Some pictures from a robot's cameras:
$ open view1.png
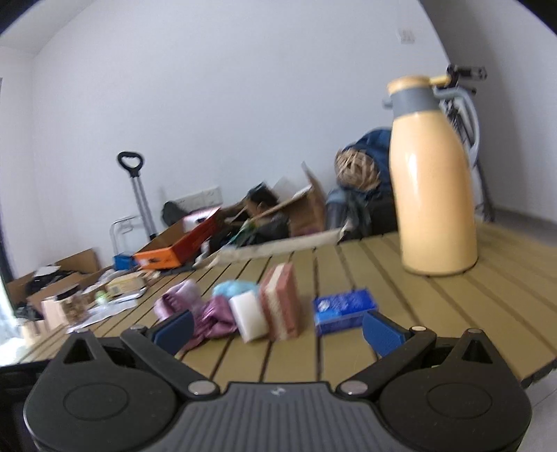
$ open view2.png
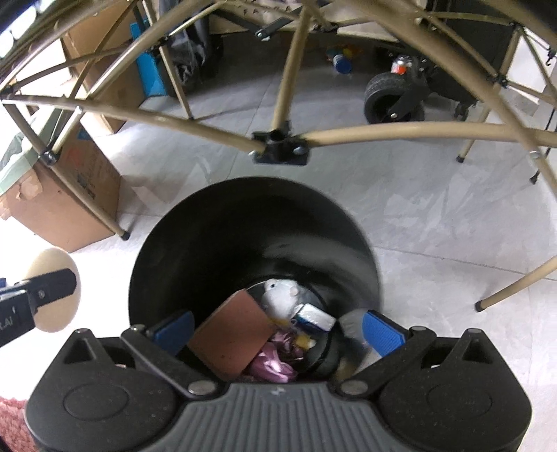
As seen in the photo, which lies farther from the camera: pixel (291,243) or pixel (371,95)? pixel (371,95)
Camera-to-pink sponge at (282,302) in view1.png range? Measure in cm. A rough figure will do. 30 centimeters
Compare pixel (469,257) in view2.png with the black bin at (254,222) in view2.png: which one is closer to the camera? the black bin at (254,222) in view2.png
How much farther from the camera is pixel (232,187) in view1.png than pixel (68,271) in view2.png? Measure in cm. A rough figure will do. 110 centimeters
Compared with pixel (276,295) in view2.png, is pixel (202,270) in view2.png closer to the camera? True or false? true
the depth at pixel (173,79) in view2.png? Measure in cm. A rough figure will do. 56 centimeters
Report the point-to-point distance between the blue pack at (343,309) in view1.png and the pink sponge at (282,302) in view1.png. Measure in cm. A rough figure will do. 7 centimeters
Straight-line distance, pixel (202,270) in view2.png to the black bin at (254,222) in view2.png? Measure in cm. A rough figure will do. 9 centimeters
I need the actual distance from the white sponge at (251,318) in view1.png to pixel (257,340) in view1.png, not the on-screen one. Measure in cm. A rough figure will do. 4 centimeters
